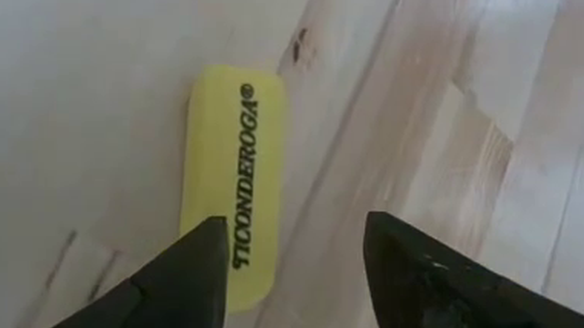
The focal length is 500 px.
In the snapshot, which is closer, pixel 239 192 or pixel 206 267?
pixel 206 267

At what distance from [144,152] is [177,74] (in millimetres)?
20

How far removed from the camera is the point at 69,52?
102mm

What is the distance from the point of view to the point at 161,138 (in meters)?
0.114

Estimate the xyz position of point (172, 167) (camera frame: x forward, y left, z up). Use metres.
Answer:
(0.116, 0.028, -0.001)

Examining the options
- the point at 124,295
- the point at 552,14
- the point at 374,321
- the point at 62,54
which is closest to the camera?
the point at 124,295

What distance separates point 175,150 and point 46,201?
0.031m

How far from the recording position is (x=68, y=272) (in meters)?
0.102

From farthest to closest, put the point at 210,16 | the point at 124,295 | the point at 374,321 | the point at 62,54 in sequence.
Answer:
1. the point at 374,321
2. the point at 210,16
3. the point at 62,54
4. the point at 124,295

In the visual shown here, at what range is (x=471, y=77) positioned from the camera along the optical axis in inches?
7.16

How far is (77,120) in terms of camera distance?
0.103 meters

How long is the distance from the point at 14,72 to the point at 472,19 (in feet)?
0.502

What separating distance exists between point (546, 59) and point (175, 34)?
0.163m

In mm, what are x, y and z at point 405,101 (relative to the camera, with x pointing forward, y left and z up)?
(162, -36, 20)

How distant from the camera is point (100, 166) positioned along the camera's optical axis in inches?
4.18

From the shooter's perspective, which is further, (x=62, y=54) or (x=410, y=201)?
(x=410, y=201)

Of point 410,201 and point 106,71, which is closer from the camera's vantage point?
point 106,71

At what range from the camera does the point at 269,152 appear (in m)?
0.123

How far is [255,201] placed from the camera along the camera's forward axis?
0.396ft

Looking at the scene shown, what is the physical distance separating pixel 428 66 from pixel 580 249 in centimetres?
11.9

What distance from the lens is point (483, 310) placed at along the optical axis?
6.7cm

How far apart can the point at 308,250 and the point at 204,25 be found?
0.066 meters

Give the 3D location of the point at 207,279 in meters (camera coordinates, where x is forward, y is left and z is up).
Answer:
(0.079, 0.014, -0.018)
